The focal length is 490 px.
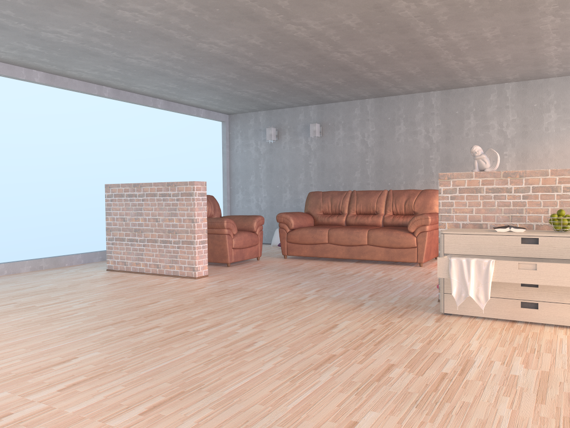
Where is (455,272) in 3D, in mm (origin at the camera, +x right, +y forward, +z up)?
(1150, 3328, -396)

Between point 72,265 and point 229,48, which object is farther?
point 72,265

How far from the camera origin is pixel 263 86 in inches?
280

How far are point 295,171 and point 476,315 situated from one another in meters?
5.68

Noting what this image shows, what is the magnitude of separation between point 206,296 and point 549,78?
561 cm

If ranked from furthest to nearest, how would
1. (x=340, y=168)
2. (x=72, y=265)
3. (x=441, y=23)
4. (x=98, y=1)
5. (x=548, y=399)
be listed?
(x=340, y=168), (x=72, y=265), (x=441, y=23), (x=98, y=1), (x=548, y=399)

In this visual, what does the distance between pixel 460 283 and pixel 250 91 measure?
4996mm

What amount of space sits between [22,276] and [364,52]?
4.65m

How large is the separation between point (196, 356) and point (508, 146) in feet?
19.6

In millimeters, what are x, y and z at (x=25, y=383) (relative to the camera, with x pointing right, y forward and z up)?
(-1239, 2355, -809)

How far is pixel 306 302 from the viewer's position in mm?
4079

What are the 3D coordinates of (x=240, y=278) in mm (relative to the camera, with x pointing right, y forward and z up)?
(-486, 5359, -698)

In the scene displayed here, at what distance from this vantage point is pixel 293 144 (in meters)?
8.84

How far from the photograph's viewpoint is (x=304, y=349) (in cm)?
284

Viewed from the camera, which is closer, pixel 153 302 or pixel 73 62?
pixel 153 302

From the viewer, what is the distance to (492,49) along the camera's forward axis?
17.9 ft

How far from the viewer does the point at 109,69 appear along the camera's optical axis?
608 cm

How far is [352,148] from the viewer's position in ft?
27.2

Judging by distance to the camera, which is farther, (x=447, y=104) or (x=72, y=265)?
(x=447, y=104)

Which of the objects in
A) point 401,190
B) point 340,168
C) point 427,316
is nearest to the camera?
point 427,316

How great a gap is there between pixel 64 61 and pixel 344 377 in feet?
16.6

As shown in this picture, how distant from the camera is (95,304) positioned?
13.5ft

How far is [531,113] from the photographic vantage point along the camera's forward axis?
6.93m
